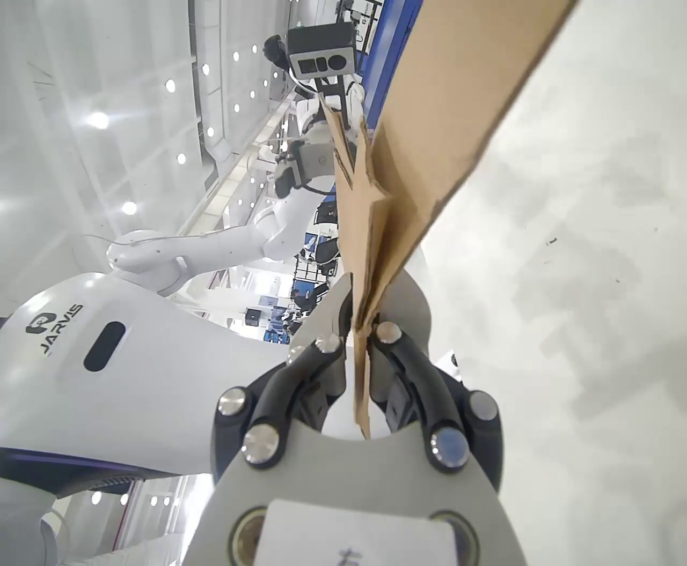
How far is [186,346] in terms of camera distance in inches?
14.42

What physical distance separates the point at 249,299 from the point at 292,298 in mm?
814

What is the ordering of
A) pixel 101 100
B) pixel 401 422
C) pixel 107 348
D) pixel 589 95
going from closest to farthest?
1. pixel 401 422
2. pixel 589 95
3. pixel 107 348
4. pixel 101 100

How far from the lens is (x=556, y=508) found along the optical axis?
8.00 inches

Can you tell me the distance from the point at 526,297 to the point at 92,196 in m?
4.559

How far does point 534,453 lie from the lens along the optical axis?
236 millimetres

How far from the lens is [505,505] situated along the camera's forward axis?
249mm

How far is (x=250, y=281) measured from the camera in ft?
16.449

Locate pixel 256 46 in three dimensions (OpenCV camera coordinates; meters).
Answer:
(-2.203, -4.994, 5.462)

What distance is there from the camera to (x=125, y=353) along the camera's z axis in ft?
1.020

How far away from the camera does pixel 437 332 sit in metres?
0.432

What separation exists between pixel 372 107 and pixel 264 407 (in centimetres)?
101.4

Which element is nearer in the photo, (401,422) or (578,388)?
(401,422)

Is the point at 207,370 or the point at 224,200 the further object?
the point at 224,200

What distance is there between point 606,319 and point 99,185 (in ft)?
15.274

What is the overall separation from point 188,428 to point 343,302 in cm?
36.5

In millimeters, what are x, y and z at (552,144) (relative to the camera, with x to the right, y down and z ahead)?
(228, -143, 288)

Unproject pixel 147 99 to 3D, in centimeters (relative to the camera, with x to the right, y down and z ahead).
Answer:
(-301.6, -247.0, 344.4)

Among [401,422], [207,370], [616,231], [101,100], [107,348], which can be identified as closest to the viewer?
[401,422]

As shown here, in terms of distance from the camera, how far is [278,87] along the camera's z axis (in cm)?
639.3

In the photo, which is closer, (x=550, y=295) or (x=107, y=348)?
(x=550, y=295)

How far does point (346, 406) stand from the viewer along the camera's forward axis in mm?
422

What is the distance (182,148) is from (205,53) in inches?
68.27
